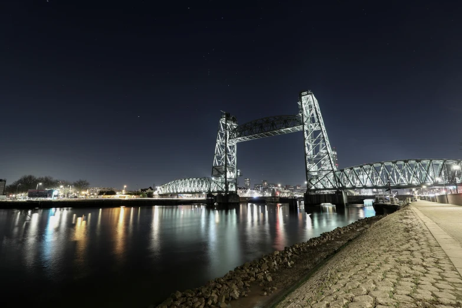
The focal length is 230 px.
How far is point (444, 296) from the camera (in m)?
3.048
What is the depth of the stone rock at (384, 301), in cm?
312.0
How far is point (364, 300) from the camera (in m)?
3.291
